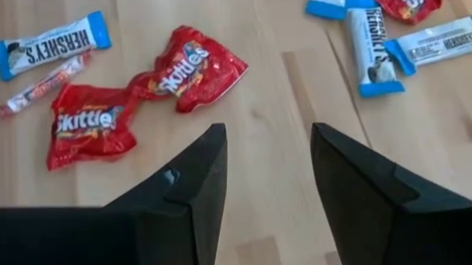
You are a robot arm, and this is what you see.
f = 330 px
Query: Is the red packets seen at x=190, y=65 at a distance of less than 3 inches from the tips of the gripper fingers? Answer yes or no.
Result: No.
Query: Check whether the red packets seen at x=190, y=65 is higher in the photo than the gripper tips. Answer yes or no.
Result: Yes.
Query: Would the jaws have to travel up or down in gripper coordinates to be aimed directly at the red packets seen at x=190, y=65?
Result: Down.
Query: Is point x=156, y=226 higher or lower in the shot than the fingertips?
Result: Lower.
